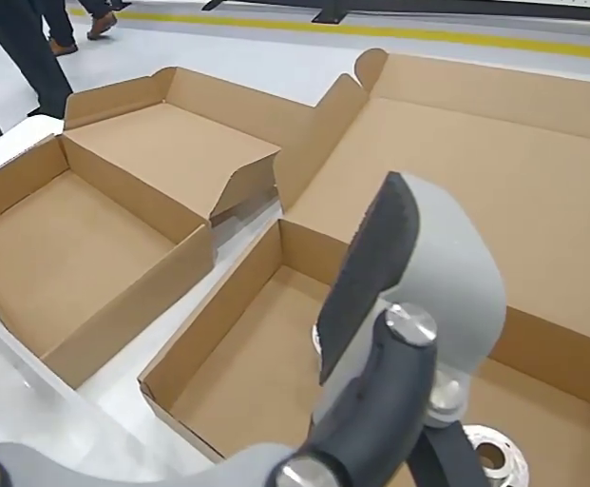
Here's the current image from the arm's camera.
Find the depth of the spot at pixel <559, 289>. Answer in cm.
40.8 centimetres

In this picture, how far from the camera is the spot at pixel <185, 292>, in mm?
489 millimetres

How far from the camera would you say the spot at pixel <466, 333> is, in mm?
94 millimetres

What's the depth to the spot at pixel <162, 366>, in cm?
37.6 centimetres

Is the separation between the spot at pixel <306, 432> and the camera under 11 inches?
No

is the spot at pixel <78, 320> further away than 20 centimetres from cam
Yes

